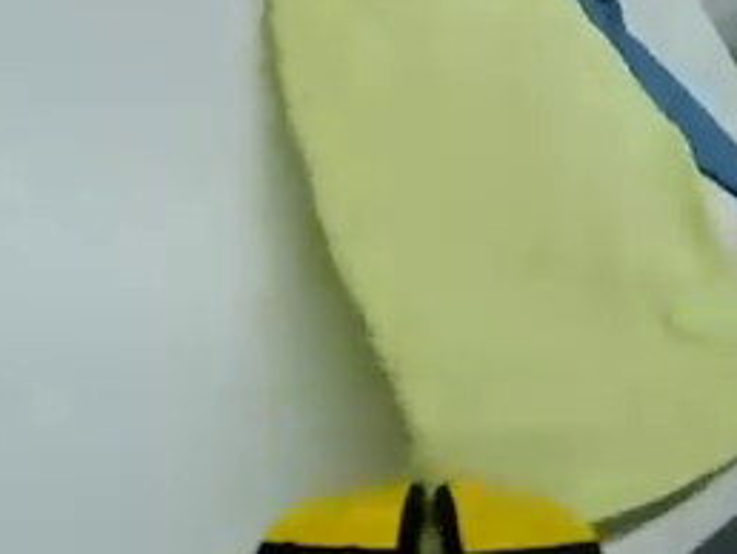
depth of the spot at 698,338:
0.308 m
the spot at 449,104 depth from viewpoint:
0.265 m
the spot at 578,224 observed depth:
0.292 m
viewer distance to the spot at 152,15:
0.191 m
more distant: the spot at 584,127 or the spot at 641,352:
The spot at 584,127
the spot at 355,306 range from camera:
0.197 m
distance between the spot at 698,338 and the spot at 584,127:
0.145 m
